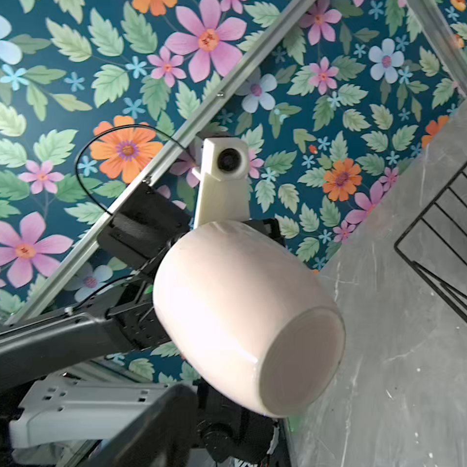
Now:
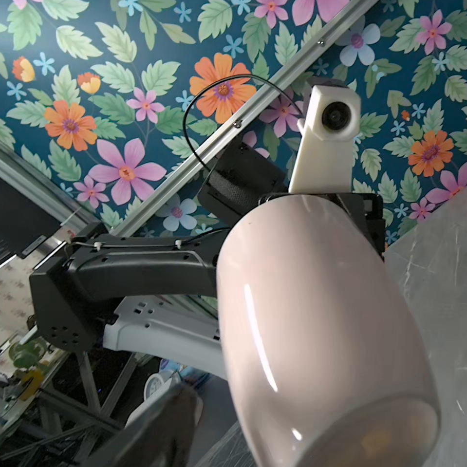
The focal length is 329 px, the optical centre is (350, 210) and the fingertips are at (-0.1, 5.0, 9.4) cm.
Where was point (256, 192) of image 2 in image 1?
[163, 233]
